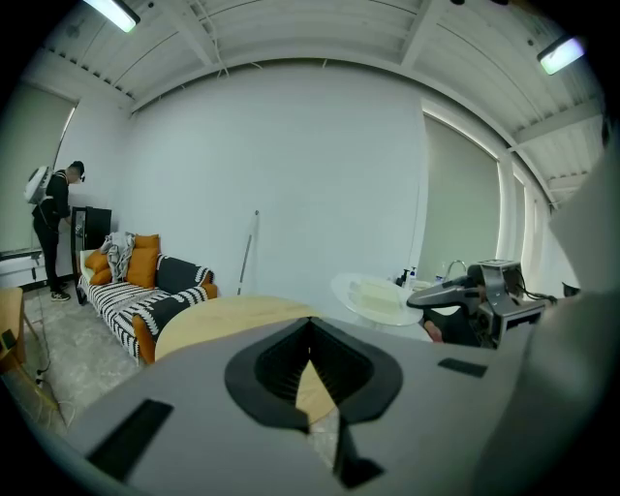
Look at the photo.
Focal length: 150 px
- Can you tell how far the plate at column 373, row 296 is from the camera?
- 21.4 centimeters
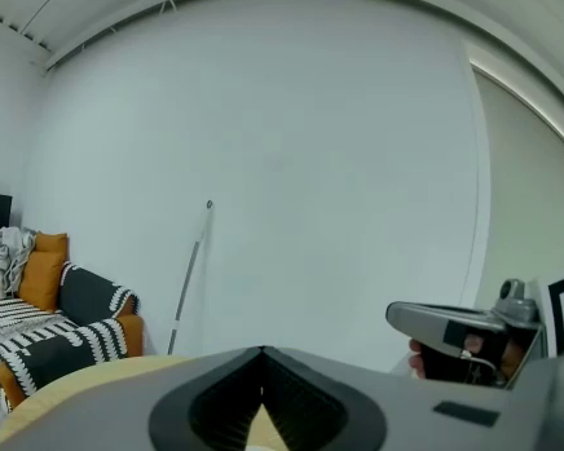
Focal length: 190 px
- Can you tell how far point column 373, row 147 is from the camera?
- 74.3 centimeters
